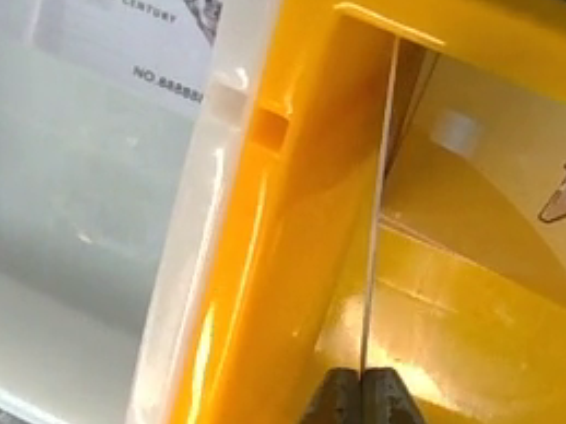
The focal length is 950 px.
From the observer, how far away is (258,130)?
17.4 centimetres

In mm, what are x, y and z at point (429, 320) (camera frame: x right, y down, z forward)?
(42, 31, 262)

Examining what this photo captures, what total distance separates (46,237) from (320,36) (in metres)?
0.17

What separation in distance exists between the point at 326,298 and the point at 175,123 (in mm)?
65

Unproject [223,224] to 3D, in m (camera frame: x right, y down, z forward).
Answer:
(-0.011, 0.003, 0.184)

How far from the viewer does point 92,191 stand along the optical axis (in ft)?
0.96

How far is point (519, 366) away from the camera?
255 millimetres

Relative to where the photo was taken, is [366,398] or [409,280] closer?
[366,398]

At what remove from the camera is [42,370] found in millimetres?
284

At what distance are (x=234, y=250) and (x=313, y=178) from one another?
0.02 m

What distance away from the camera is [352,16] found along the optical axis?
161 millimetres

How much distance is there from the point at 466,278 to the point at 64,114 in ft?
0.41

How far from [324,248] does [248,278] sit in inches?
1.86

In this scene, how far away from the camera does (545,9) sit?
0.643 feet

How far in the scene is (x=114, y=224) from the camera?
29.3 cm

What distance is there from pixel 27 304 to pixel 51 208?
0.03m

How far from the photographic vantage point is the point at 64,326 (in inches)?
11.89

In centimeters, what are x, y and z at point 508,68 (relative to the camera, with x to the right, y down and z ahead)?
(3.7, -2.3, 15.3)

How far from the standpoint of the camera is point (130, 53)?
0.24 meters
